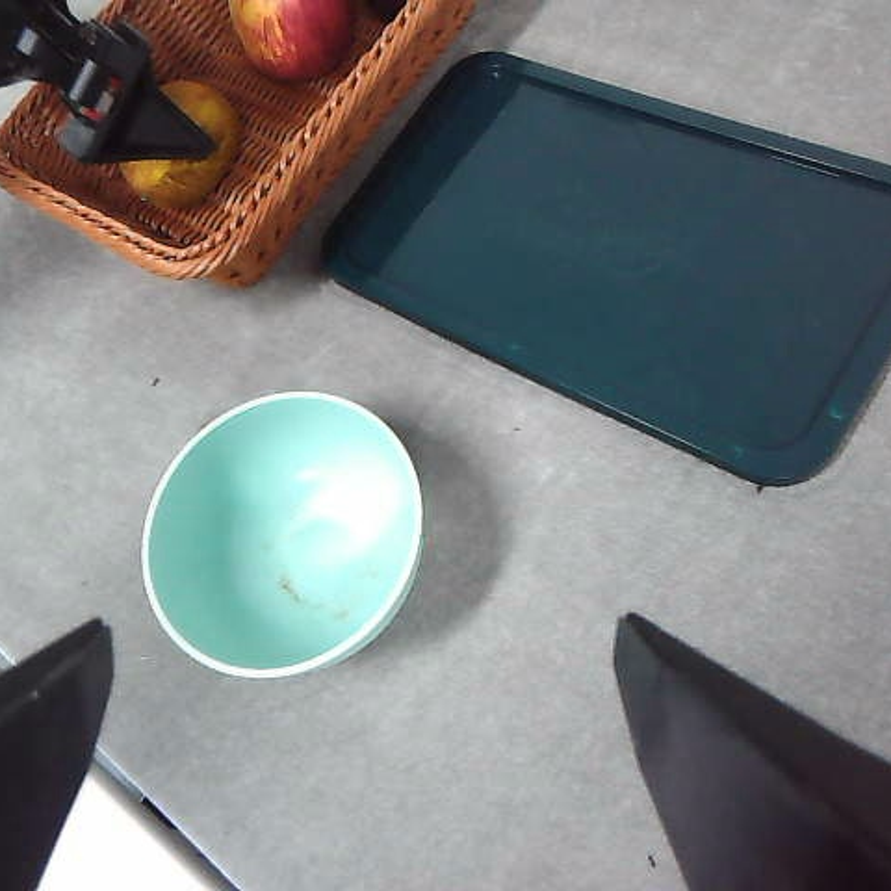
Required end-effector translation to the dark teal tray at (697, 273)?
Right by 6.0 in, then up by 0.2 in, then forward by 11.2 in
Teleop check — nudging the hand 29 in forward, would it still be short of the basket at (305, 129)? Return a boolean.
False
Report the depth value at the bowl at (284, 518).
15.6 in
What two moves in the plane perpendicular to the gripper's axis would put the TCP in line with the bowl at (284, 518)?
Left by 1.5 in, then down by 4.1 in
